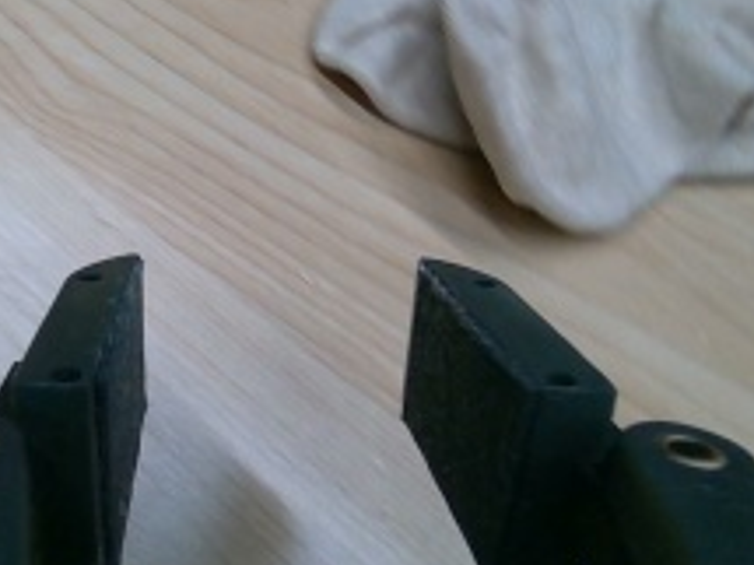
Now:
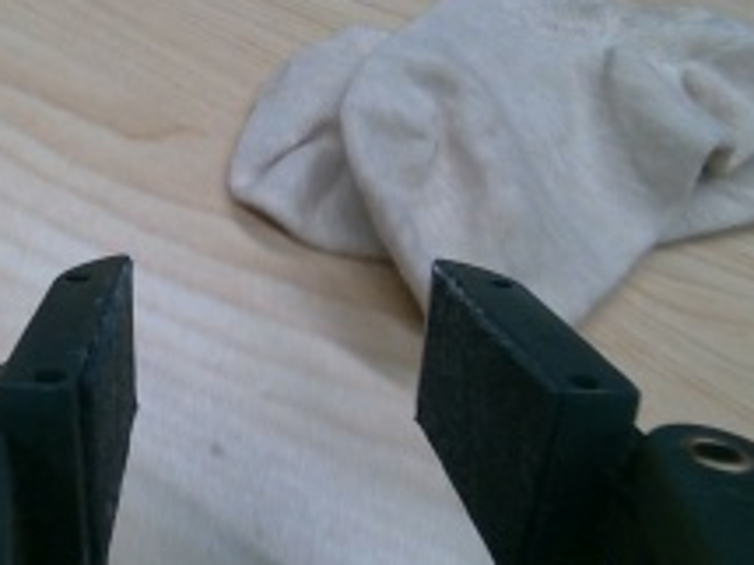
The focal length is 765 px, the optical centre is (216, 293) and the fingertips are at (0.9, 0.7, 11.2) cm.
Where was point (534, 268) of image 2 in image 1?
[588, 168]
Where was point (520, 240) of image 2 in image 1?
[580, 141]
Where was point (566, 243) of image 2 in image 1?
[615, 153]
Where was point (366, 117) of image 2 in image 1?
[466, 4]
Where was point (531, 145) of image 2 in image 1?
[589, 64]
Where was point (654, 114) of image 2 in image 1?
[697, 55]
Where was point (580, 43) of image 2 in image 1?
out of view
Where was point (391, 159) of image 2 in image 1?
[482, 46]
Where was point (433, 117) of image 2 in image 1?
[513, 19]
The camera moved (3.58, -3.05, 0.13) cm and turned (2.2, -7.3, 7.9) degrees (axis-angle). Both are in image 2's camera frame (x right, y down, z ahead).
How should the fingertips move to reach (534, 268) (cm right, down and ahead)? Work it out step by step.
Same point in image 1: (588, 168)
Lens distortion: small
Corrected for the turn = (588, 168) rotated by (-2.2, 7.3, -7.9) degrees = (693, 130)
Shift in x = 693 - 534 = 159 px
Pixels from centre = 693 - 216 = 477 px
Depth = (focal length * move right - pixels from centre * move ahead) / shift = (765 * 3.58 - 477 * 0.13) / 159 = (2738.7 - 62.01) / 159 = 2676.69 / 159 = 16.8 cm
Right of the camera = (x - centre x) * depth / focal length = (534 - 216) * 16.8 / 765 = 7.0 cm
Down from the camera = (y - centre y) * depth / focal length = (268 - 293) * 16.8 / 765 = -0.5 cm
Offset = (right, down, depth) - fingertips = (7.0, -0.5, 16.8) - (0.9, 0.7, 11.2) = (6.1, -1.2, 5.6) cm
Would the fingertips close on that exact spot? no
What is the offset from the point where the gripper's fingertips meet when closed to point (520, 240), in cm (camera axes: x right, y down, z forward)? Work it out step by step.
Same point in image 1: (580, 141)
Lens distortion: small
Corrected for the turn = (580, 141) rotated by (-2.2, 7.3, -7.9) degrees = (679, 103)
Shift in x = 679 - 520 = 159 px
Pixels from centre = 679 - 216 = 463 px
Depth = (focal length * move right - pixels from centre * move ahead) / shift = (765 * 3.58 - 463 * 0.13) / 159 = (2738.7 - 60.19) / 159 = 2678.51 / 159 = 16.8 cm
Right of the camera = (x - centre x) * depth / focal length = (520 - 216) * 16.8 / 765 = 6.7 cm
Down from the camera = (y - centre y) * depth / focal length = (240 - 293) * 16.8 / 765 = -1.2 cm
Offset = (right, down, depth) - fingertips = (6.7, -1.2, 16.8) - (0.9, 0.7, 11.2) = (5.8, -1.9, 5.6) cm
Would the fingertips close on that exact spot? no
